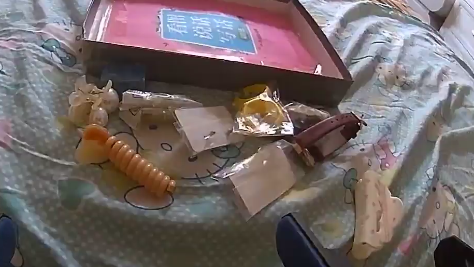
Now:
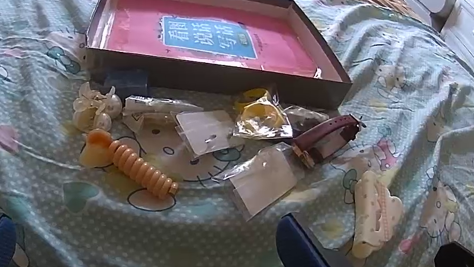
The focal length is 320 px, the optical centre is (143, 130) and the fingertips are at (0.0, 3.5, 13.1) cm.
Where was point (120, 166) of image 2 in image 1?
[116, 163]
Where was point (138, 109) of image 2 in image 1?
[135, 104]
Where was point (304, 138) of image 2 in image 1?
[305, 136]
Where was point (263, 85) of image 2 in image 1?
[264, 81]
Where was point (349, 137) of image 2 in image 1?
[350, 136]
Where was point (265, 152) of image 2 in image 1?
[265, 150]
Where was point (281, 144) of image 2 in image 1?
[281, 142]
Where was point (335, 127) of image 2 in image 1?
[336, 125]
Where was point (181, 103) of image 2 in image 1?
[179, 98]
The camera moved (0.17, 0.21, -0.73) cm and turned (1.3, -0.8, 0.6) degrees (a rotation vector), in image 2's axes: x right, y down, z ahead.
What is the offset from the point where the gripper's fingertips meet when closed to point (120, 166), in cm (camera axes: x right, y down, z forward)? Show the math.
In image 1: (116, 163)
Lens distortion: small
Corrected for the turn = (116, 163) rotated by (-1.3, 0.8, -0.6) degrees = (121, 171)
Parallax in y = 171 - 166 = 5 px, too small to triangulate
Depth ≈ 24.7 cm
Right of the camera = (x - centre x) × depth / focal length = (120 - 143) × 24.7 / 320 = -1.8 cm
Down from the camera = (y - centre y) × depth / focal length = (166 - 130) × 24.7 / 320 = 2.8 cm
Offset = (right, down, depth) - fingertips = (-1.8, 2.8, 24.7) - (0.0, 3.5, 13.1) = (-1.8, -0.7, 11.6) cm
If I closed now, would that point be between the fingertips? no
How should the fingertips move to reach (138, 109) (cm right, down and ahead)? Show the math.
In image 1: (135, 104)
Lens distortion: small
Corrected for the turn = (135, 104) rotated by (-1.3, 0.8, -0.6) degrees = (139, 111)
Parallax in y = 111 - 109 = 2 px, too small to triangulate
Depth ≈ 27.5 cm
Right of the camera = (x - centre x) × depth / focal length = (138 - 143) × 27.5 / 320 = -0.4 cm
Down from the camera = (y - centre y) × depth / focal length = (109 - 130) × 27.5 / 320 = -1.8 cm
Offset = (right, down, depth) - fingertips = (-0.4, -1.8, 27.5) - (0.0, 3.5, 13.1) = (-0.4, -5.3, 14.4) cm
If I closed now, would that point be between the fingertips? no
